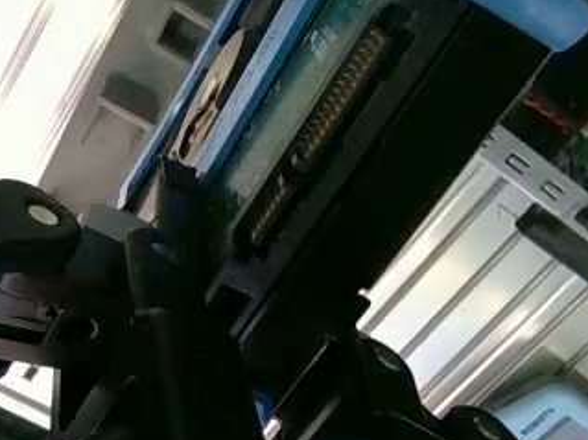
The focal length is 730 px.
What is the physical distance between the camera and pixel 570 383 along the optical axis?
23.22 inches

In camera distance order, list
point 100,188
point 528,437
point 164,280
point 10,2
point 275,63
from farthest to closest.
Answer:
point 528,437 > point 100,188 > point 10,2 > point 275,63 > point 164,280

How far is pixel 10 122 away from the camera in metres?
0.475

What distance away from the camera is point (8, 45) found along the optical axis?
0.455 m

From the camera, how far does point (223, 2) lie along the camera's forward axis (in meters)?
0.455

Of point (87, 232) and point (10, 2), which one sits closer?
point (87, 232)

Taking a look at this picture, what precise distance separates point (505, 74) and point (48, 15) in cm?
39.8

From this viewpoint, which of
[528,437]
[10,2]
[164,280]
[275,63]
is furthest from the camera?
[528,437]

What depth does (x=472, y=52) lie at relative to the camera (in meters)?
0.114

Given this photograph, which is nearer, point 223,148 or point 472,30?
point 472,30

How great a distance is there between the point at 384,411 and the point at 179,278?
0.037 metres

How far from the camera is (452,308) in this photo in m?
0.579

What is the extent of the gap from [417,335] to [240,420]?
1.697 feet

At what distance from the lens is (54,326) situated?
10.5 centimetres

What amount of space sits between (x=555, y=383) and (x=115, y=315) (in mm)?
539

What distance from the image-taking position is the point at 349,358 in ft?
0.413

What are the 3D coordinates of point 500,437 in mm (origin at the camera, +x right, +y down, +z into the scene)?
(34, 36, 123)

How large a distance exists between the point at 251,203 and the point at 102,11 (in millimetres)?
366

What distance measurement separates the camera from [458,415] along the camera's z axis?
4.90 inches

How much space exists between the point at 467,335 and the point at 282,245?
0.495 metres

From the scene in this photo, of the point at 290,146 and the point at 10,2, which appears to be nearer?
the point at 290,146

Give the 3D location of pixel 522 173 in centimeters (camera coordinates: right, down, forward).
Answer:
(9.9, -1.9, 34.0)

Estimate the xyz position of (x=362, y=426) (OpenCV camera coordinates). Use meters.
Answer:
(0.010, 0.032, 0.112)
